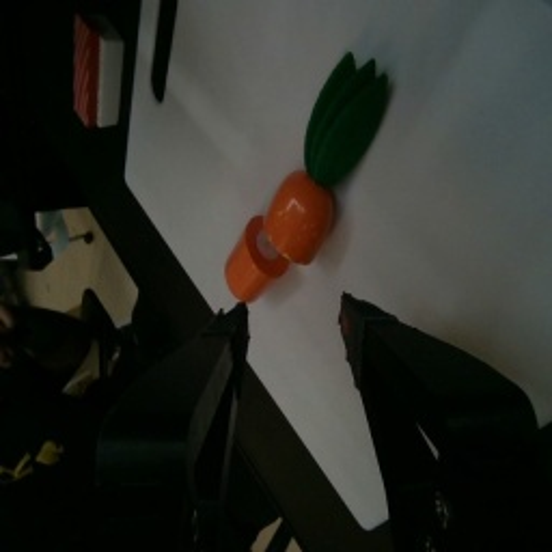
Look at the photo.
Question: distance the point at (399, 242) and the carrot at (292, 205)
In mm, please. Format: JSON
Answer: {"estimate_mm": 66}

Question: How far away does the point at (141, 270) sit from the point where this was shot (mm)? Format: JSON
Answer: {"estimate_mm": 449}

Question: Is the point at (285, 311) farther from the camera than the point at (404, 130)? Format: JSON
Answer: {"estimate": true}

Question: Determine whether the carrot at (292, 205) is located at a distance greater than 140 millimetres from the camera. Format: JSON
Answer: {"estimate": true}

Question: In this photo, does the point at (268, 147) lie less than 100 millimetres from the point the shot was taken from? Format: JSON
Answer: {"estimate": false}

Question: what depth is the point at (432, 164) at
In mm, please. Format: JSON
Answer: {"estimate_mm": 177}

Question: Next: the point at (399, 242) or the point at (197, 123), which is closer to the camera? Format: JSON
Answer: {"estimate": "point at (399, 242)"}

